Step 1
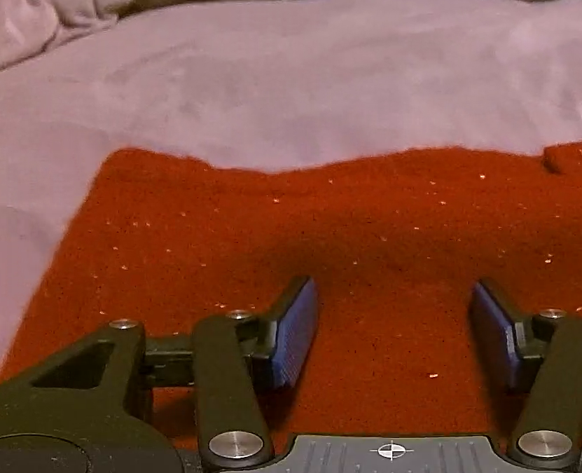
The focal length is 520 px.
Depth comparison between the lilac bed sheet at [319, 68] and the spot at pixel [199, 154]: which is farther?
lilac bed sheet at [319, 68]
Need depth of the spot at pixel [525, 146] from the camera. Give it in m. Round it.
0.27
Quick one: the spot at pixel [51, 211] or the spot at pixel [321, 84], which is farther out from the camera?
spot at pixel [321, 84]
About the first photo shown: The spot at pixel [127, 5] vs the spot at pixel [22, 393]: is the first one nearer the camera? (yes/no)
No.
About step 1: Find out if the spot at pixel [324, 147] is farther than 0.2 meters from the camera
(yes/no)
Yes.
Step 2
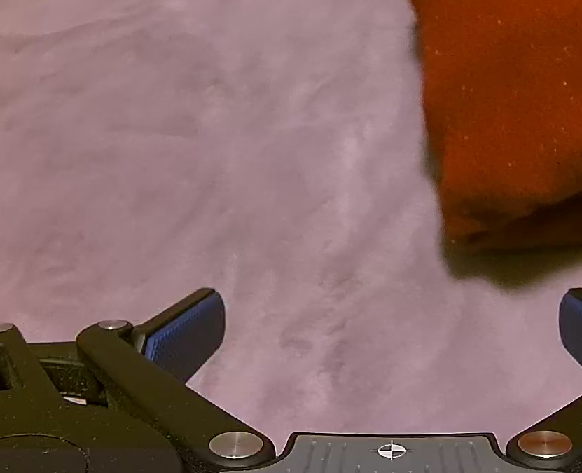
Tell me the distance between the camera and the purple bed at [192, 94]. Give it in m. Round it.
0.40
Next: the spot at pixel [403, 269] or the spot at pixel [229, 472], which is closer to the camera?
spot at pixel [229, 472]
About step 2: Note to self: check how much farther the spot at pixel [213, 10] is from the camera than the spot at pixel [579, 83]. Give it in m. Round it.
0.24
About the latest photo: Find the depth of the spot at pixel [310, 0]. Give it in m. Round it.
0.42
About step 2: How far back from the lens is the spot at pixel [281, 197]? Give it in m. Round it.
0.32
